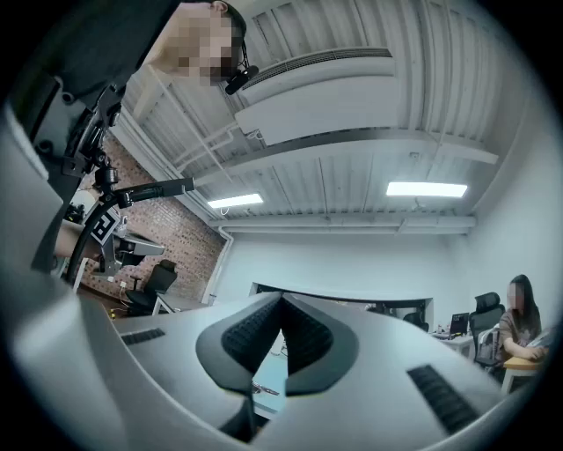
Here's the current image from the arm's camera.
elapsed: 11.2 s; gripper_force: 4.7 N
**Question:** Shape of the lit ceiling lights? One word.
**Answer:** Rectangular

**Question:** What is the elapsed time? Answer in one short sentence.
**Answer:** The elapsed time is 11.2 s.

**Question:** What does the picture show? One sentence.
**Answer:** A fisheye view from a gripper shows an indoor workspace with a ribbed ceiling, a brick wall, office chairs, a person close by at the upper left and a long-haired person seated at the right.

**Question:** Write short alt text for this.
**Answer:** Wide-angle gripper view of an office-like room with two people in it.

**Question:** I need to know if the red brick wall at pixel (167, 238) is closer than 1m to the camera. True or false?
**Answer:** False

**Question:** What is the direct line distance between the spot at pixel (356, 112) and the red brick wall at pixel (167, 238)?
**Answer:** 3.22m

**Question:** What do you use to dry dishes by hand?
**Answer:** A dish towel

